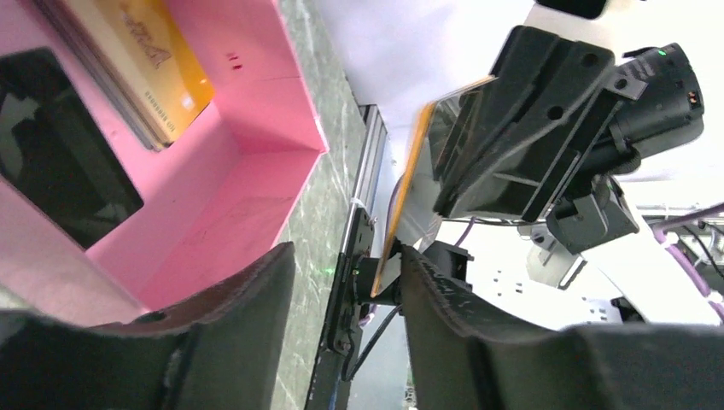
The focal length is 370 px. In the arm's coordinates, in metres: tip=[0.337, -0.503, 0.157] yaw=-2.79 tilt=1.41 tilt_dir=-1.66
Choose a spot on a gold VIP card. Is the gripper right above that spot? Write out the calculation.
Gold VIP card: at (446, 117)
Where the gripper would land: (121, 256)
Gap right in the picture ~ 0.052 m
Gap up in the picture ~ 0.077 m
Picture right, in the arm's axes = (cos(yaw), sin(yaw)) = (cos(-2.79), sin(-2.79)) = (-0.939, -0.344)
Picture up, in the arm's axes = (-sin(yaw), cos(yaw)) = (0.344, -0.939)
Move = gap right * picture right + gap up * picture up = 0.052 * (-0.939, -0.344) + 0.077 * (0.344, -0.939) = (-0.022, -0.090) m
Target = tip + move = (0.337, -0.503) + (-0.022, -0.090) = (0.315, -0.593) m
Length of the move = sqrt((-0.022)**2 + (-0.090)**2) = 0.093 m
Lined up (within 0.02 m)? 0.093 >= 0.02, so no
